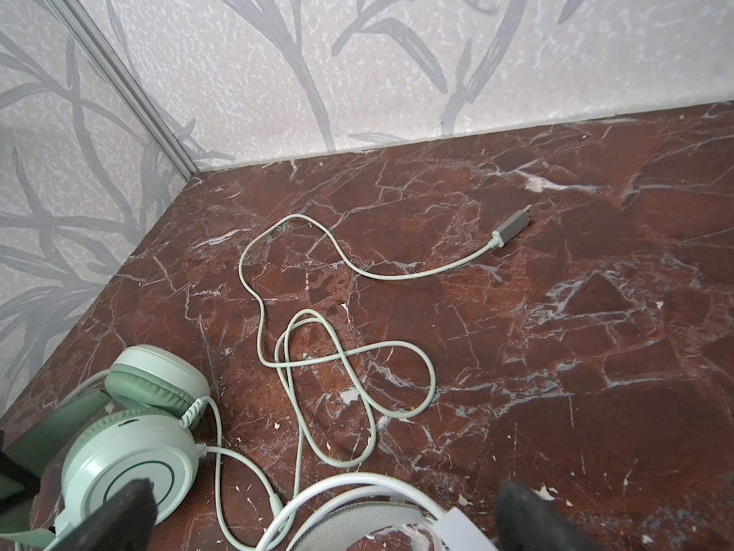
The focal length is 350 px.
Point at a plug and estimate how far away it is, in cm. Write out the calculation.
Location: (516, 222)
Edges: (493, 243), (532, 209)
Apparent size = √((532 − 493)² + (243 − 209)²) = 52 px
Physical size ≈ 5.2 cm
Depth = focal length × physical size ÷ apparent size = 350 × 5.2 ÷ 52 = 35.0 cm
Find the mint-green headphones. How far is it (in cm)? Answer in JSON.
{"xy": [138, 443], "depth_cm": 27.2}
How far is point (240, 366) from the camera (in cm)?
40.3
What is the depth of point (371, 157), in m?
0.538
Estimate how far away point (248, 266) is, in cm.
50.7
